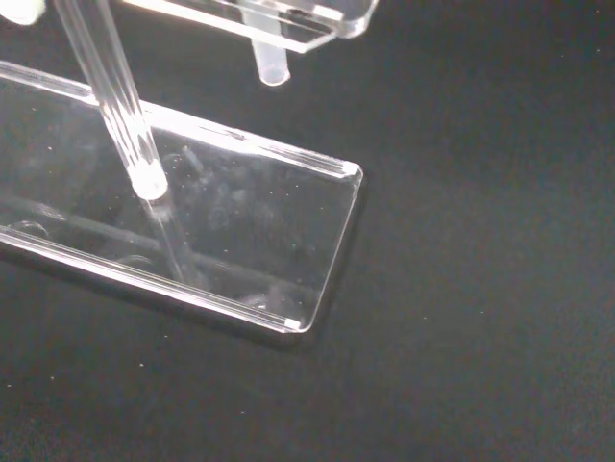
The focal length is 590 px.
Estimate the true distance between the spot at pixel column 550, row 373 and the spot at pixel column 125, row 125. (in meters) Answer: 0.215
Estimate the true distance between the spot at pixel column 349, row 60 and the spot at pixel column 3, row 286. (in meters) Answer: 0.221
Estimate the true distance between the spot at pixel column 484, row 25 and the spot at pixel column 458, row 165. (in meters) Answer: 0.107
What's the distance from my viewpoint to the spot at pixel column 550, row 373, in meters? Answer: 0.267
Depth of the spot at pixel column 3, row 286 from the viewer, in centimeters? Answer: 27.6
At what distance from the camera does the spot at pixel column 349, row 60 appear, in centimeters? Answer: 34.9
